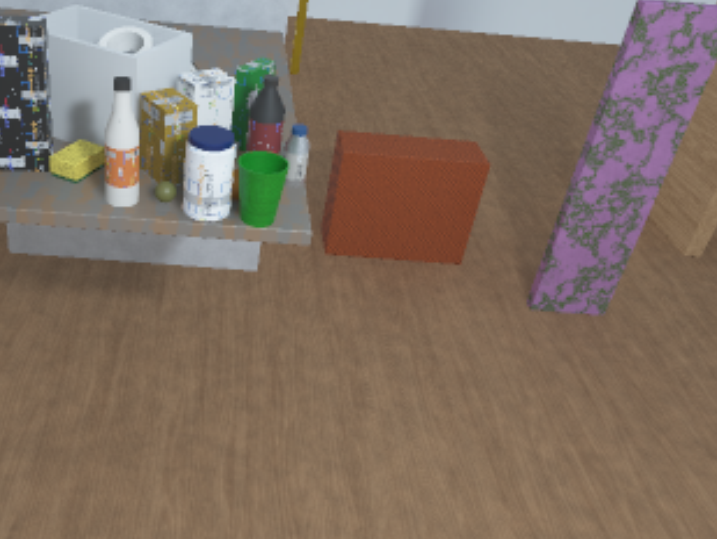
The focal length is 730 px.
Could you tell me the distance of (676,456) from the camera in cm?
238.9

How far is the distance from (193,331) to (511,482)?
106.8cm

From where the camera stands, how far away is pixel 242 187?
123.5 centimetres

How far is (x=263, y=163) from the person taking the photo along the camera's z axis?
1281 mm

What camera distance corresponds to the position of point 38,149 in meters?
1.276

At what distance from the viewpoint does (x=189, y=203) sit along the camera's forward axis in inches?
48.85

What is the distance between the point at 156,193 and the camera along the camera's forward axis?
1268 millimetres

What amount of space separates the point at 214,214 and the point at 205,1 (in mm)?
1182

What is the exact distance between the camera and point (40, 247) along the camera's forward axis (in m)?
2.574

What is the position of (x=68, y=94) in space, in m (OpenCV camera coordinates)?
(-0.576, -0.350, 1.357)

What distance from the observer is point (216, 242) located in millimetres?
2666

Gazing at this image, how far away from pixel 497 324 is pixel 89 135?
178.1 cm

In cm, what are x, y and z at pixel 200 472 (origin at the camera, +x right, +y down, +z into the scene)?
(-43.0, 54.5, 196.0)

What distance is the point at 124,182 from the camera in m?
1.224

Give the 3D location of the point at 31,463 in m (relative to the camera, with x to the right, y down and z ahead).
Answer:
(-0.872, 0.517, 1.861)
